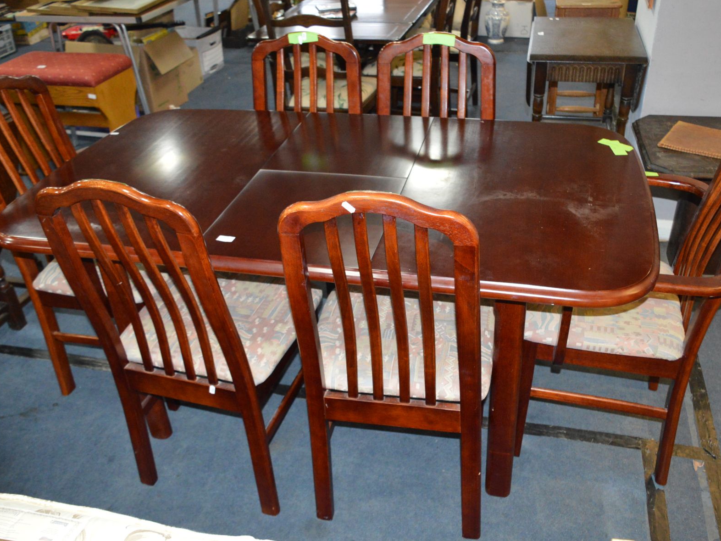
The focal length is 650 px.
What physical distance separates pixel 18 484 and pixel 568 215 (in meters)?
1.66

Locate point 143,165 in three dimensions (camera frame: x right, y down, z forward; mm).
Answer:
(-624, -303, 1889)

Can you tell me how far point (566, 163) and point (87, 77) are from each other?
2.54 meters

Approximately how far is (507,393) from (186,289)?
759 mm

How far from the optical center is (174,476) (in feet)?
6.05

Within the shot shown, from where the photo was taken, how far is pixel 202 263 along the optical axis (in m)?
1.27

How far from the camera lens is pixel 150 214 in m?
1.22

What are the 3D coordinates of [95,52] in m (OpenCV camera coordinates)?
(-1.54, -1.27, 3.82)

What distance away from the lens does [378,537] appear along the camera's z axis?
5.40ft

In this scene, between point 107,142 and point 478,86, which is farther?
point 478,86

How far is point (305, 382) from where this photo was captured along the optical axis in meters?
1.44

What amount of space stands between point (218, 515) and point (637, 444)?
118cm

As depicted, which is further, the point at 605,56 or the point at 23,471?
the point at 605,56

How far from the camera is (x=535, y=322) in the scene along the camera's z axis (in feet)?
5.26

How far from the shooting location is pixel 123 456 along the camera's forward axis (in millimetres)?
1915

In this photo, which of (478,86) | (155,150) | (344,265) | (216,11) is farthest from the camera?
(216,11)

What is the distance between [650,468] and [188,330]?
129 cm

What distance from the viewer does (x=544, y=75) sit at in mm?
2680

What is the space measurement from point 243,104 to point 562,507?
333 centimetres

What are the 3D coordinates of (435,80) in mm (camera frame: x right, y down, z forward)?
(398, -1009, 3453)

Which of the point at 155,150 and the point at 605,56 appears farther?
the point at 605,56

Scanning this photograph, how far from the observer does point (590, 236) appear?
1.42 m

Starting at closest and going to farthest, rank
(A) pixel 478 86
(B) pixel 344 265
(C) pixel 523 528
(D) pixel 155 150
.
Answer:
(B) pixel 344 265 < (C) pixel 523 528 < (D) pixel 155 150 < (A) pixel 478 86
